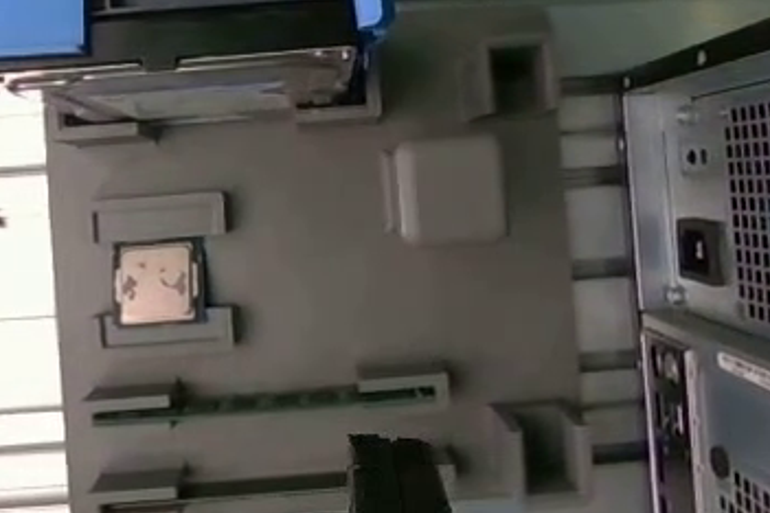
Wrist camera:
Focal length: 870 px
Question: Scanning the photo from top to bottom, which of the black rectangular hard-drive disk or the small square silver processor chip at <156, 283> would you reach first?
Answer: the black rectangular hard-drive disk

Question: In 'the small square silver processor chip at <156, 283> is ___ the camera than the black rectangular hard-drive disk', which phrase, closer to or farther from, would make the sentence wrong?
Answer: closer to

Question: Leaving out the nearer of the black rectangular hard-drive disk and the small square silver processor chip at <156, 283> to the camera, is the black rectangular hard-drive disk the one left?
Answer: no

